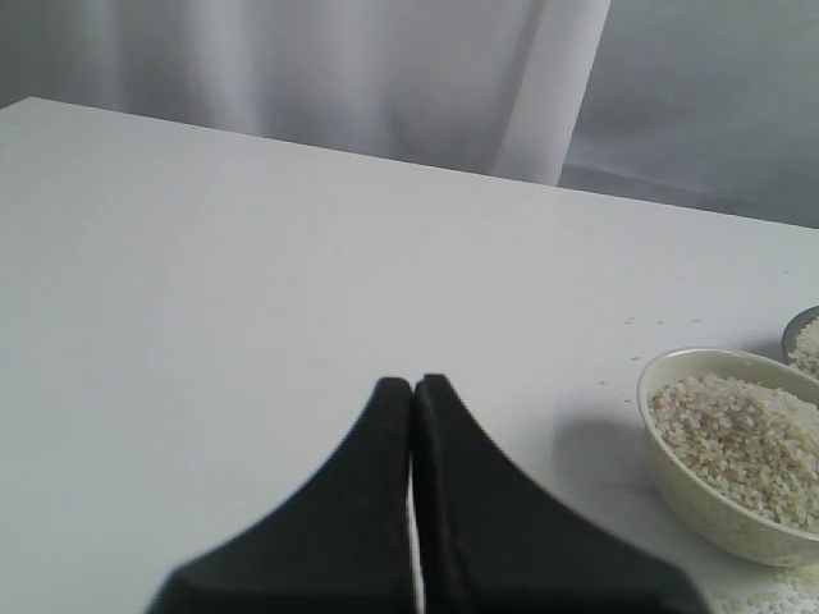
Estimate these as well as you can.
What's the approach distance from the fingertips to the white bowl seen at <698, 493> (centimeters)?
About 13.0 centimeters
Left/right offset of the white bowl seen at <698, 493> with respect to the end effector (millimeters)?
127 millimeters right
